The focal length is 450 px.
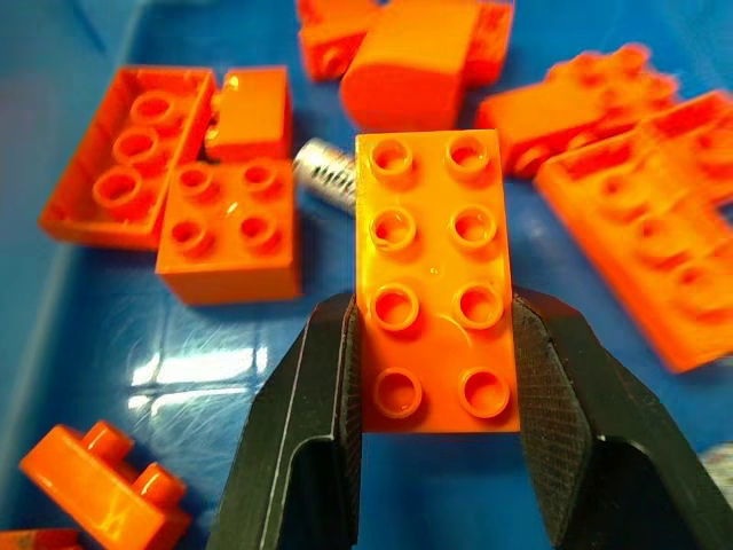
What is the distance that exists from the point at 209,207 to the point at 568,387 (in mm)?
91

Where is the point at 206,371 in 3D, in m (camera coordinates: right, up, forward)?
(-0.039, -0.024, 0.114)

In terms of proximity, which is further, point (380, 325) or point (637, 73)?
point (637, 73)

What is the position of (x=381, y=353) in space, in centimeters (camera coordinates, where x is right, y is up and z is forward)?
(0.4, -1.6, 9.0)

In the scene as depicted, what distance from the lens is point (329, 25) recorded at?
0.156 meters

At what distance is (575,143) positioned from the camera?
0.133 metres

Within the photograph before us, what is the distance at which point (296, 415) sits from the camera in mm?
64

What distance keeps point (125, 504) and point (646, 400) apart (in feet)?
0.307

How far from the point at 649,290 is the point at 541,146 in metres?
0.051

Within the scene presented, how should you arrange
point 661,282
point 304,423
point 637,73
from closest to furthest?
1. point 304,423
2. point 661,282
3. point 637,73

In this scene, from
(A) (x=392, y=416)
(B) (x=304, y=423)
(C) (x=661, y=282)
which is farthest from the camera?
(C) (x=661, y=282)

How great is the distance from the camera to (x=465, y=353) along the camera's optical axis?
89 mm

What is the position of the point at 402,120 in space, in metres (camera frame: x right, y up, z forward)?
(0.012, 0.044, 0.130)

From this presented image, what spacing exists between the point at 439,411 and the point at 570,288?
55 mm

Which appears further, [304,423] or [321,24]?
[321,24]

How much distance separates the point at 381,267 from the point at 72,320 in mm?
86

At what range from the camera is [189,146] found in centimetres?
13.1

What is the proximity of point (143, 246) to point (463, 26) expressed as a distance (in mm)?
107

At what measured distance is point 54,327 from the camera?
0.118 m

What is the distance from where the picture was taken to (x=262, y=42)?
0.173 metres

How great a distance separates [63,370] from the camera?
4.48 inches

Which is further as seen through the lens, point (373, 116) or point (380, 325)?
point (373, 116)

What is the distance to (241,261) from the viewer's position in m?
0.105
